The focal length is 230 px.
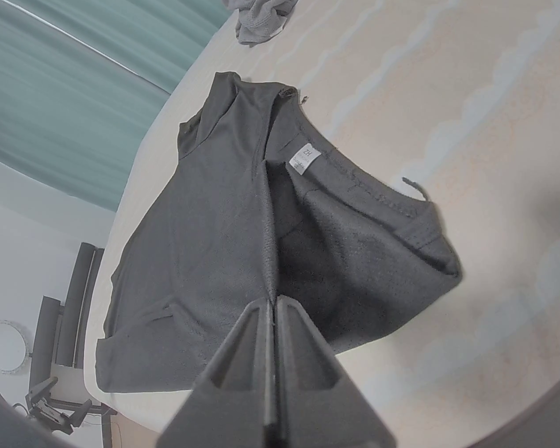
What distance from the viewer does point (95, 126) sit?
148.8cm

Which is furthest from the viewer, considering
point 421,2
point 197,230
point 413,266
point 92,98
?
point 92,98

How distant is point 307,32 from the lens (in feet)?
0.74

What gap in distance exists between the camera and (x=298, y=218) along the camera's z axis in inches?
5.34

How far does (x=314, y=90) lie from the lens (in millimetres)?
186

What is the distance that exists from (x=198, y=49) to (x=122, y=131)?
3.240ft

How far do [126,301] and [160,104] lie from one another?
1.65m

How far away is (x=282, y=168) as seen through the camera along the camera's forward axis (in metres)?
0.16

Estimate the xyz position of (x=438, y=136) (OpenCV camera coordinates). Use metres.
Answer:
(0.084, -0.043, 0.101)

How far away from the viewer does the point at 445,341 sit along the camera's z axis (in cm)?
8.0

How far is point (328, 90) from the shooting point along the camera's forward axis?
17.1cm

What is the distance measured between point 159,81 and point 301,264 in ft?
5.97

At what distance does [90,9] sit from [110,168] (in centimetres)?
146.1

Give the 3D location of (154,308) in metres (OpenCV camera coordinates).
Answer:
(-0.151, 0.109, 0.257)

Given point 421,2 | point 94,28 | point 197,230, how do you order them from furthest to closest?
point 94,28, point 197,230, point 421,2

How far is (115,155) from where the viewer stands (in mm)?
1776

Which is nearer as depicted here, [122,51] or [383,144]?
[383,144]

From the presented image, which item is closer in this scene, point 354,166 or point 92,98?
point 354,166

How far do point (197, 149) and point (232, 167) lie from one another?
0.456 ft

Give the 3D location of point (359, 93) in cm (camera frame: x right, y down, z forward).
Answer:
(6.0, -9.4, 14.7)

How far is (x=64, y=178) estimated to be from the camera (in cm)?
180.6

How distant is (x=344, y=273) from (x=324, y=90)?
0.501ft
